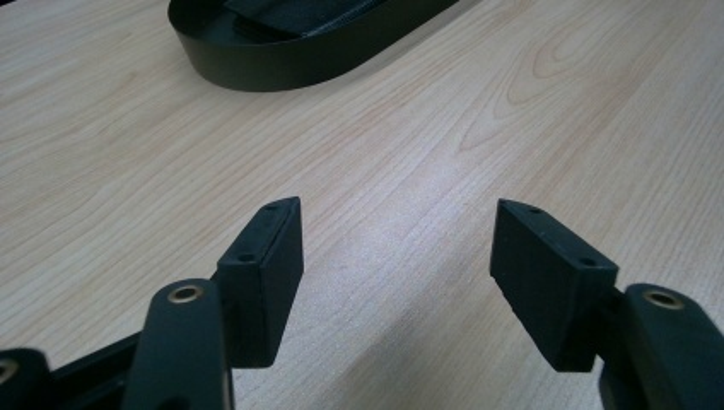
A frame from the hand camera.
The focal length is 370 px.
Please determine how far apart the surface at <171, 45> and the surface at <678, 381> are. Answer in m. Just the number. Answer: 0.333
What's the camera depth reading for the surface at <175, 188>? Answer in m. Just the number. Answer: 0.188
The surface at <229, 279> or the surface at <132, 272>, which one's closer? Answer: surface at <229, 279>
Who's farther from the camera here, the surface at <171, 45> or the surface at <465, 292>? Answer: surface at <171, 45>
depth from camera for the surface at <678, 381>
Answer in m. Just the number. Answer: 0.048
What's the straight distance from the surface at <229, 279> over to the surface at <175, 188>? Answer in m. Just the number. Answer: 0.139
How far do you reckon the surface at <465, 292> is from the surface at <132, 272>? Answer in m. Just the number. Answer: 0.140
